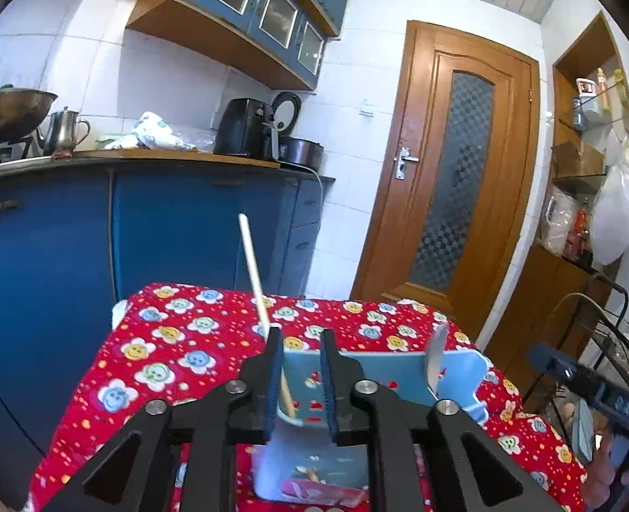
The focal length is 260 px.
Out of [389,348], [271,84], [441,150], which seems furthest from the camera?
[271,84]

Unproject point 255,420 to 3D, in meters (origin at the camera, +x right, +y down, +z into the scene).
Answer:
(-0.017, 0.047, 0.064)

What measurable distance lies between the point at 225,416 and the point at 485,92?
1701 millimetres

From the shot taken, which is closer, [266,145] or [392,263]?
[266,145]

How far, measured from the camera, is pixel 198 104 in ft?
3.341

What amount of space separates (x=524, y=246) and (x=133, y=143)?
5.700 ft

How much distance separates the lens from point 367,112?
133.7 cm

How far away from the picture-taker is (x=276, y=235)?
1.113 m

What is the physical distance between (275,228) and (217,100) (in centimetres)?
75.1

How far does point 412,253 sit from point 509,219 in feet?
2.027

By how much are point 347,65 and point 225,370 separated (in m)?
1.681

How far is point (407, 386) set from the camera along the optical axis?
184 mm

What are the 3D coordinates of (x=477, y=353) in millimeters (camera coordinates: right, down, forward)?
(151, 88, 198)

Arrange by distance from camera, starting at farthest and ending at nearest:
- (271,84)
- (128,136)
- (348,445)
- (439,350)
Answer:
(271,84)
(128,136)
(439,350)
(348,445)

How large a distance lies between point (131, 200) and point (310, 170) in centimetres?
91.5

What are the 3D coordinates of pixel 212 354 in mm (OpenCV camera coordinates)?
(-118, 113, 273)

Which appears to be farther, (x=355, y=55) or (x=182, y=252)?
(x=355, y=55)

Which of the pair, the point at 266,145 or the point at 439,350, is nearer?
the point at 439,350

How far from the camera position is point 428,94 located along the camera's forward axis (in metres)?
1.160

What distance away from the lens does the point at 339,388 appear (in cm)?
7.8

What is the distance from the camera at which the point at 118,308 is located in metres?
0.358

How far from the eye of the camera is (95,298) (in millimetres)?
406

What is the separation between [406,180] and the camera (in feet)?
4.347
